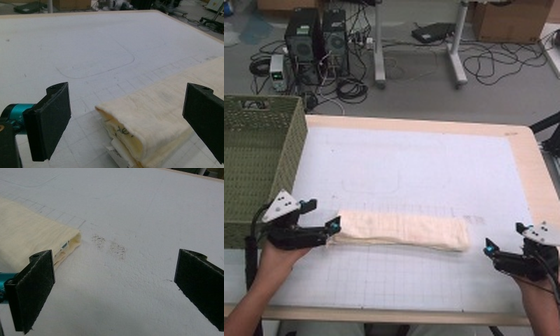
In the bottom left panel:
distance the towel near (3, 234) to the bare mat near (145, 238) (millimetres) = 178
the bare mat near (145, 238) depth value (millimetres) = 211
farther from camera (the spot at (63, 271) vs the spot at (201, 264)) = spot at (63, 271)
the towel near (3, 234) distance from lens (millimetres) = 167
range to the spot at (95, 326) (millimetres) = 131
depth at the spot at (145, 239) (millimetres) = 209
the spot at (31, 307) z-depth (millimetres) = 68
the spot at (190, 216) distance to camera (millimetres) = 253
